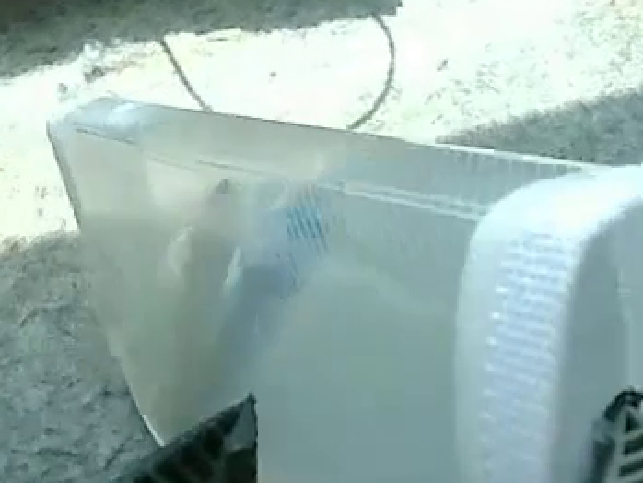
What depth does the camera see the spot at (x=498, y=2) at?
around 397 millimeters

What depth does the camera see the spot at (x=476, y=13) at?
around 394 millimeters

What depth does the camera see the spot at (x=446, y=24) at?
around 390 millimeters

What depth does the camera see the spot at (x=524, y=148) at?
around 363 millimeters

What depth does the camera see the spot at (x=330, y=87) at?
around 370 millimeters

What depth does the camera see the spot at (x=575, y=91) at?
around 377 millimeters

